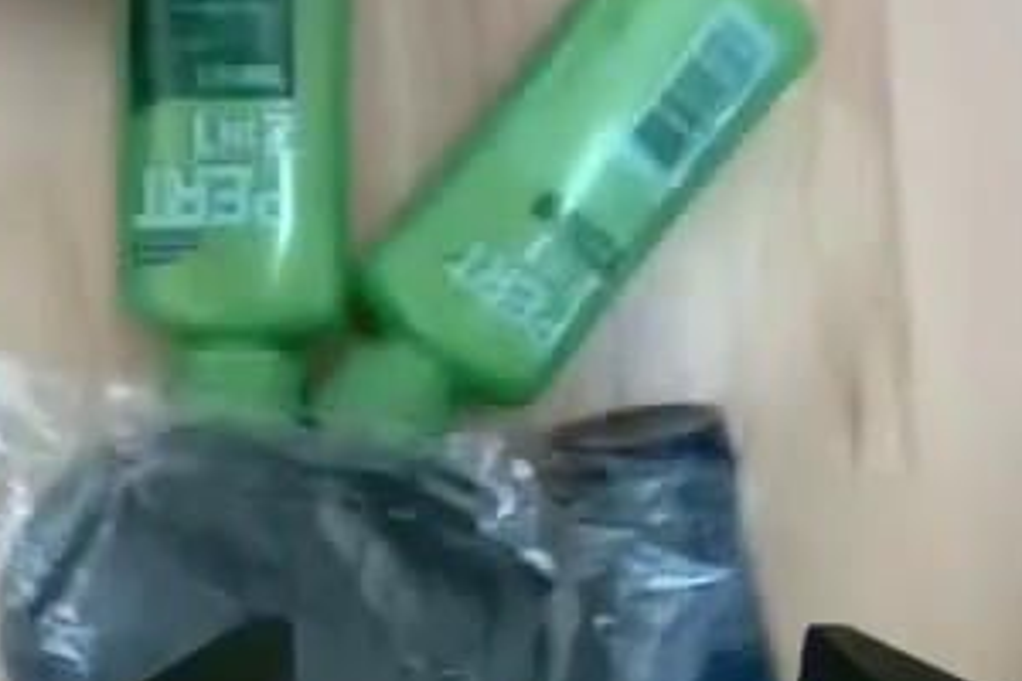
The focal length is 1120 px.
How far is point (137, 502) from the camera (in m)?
0.173
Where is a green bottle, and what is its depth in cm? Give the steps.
Location: (683, 45)
Opposite edges: (473, 132), (640, 263)
Apparent span = √((640 − 473)² + (263 − 132)²) = 212 px
Actual span ≈ 3.3 cm
Depth = focal length × actual span ÷ apparent span = 1120 × 3.3 ÷ 212 = 17.4 cm
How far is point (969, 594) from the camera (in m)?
0.211
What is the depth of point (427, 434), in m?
0.178
